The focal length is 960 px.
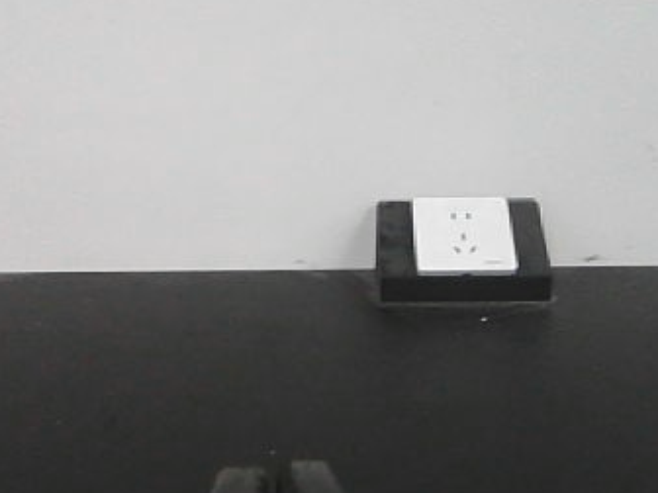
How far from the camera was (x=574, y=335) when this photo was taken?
771 millimetres

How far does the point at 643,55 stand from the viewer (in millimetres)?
864

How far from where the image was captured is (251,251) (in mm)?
916

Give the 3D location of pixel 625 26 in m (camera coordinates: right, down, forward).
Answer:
(0.252, -0.187, 0.855)

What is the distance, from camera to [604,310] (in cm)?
82.1

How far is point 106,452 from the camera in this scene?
598 mm

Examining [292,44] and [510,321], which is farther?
[292,44]

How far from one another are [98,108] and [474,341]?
39.4cm

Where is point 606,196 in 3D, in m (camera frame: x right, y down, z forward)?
(0.252, -0.045, 0.905)

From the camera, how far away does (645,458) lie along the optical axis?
59.5cm

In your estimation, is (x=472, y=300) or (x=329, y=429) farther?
(x=472, y=300)

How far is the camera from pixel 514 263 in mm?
838

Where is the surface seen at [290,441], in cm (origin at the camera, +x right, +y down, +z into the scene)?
(-2.4, 12.5, 61.2)

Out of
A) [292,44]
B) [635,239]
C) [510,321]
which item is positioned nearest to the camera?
[510,321]

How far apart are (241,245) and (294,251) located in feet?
0.166

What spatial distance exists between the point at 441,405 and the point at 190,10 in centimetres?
41.4

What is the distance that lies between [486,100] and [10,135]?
0.432m

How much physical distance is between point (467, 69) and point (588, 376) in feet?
1.000

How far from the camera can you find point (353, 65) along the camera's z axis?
862 millimetres

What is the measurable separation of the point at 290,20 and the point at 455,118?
0.558ft

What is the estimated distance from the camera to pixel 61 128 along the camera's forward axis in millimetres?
875

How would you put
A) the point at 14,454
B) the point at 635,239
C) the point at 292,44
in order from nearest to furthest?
the point at 14,454 < the point at 292,44 < the point at 635,239

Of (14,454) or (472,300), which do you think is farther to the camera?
(472,300)
